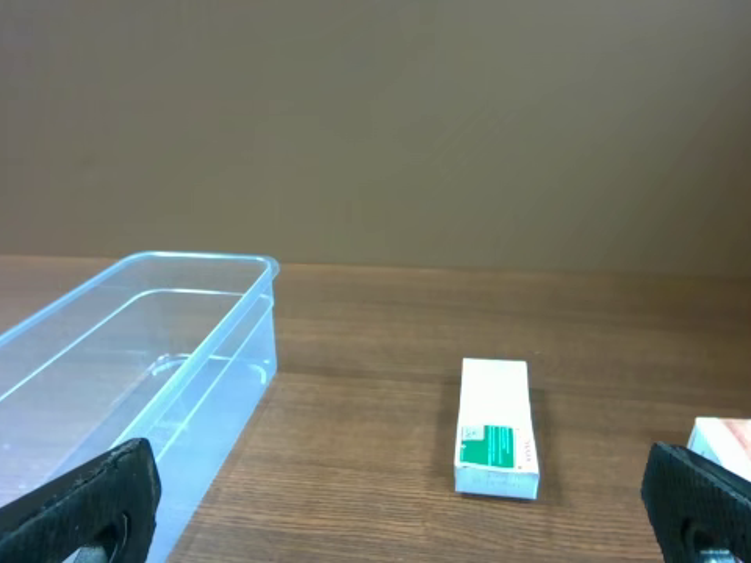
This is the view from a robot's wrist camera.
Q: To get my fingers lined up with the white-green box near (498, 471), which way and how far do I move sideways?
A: Right 5.0 centimeters
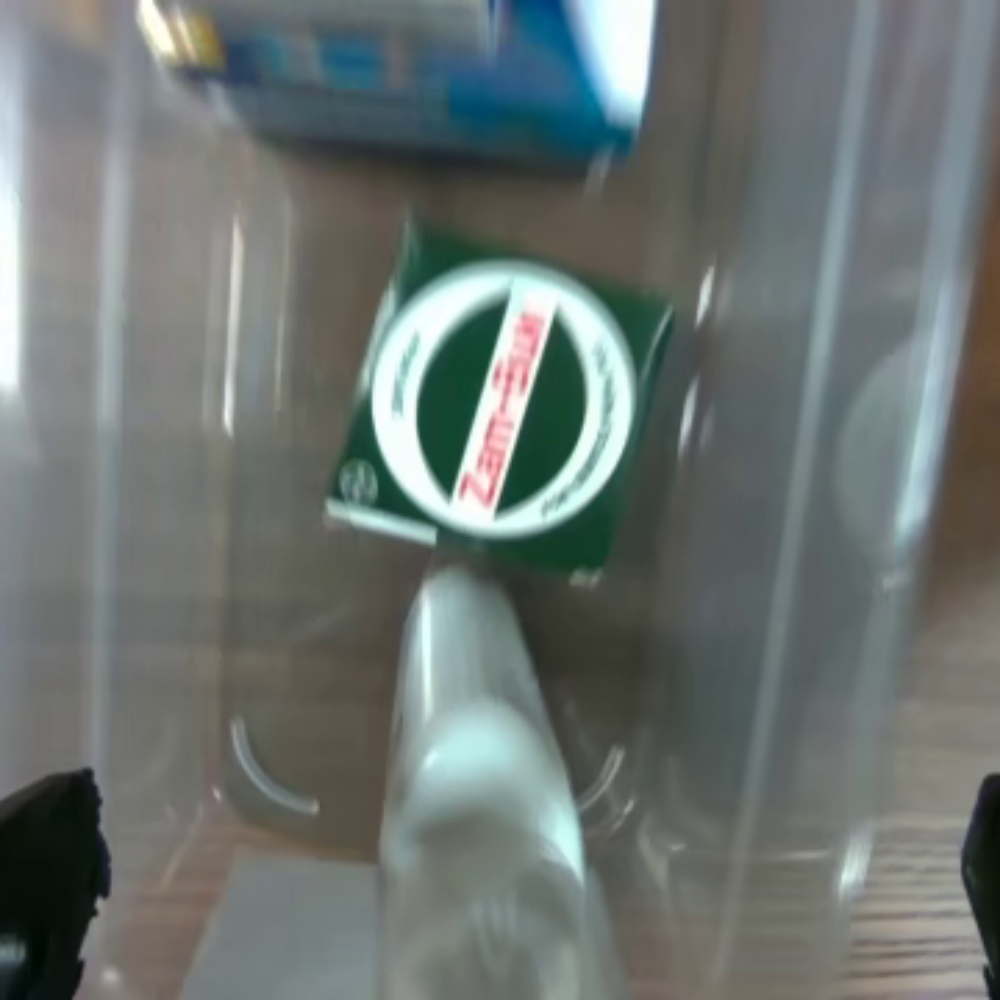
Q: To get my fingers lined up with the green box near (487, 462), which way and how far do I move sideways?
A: Left 1.1 centimeters
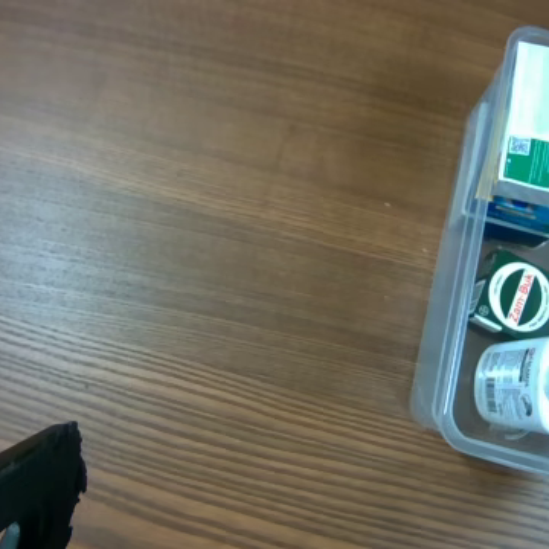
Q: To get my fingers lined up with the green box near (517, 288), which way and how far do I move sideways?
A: Right 15.5 centimeters
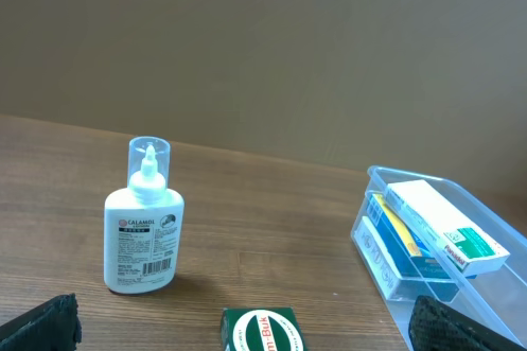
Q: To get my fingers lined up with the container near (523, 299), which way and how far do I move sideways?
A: Right 28.1 centimeters
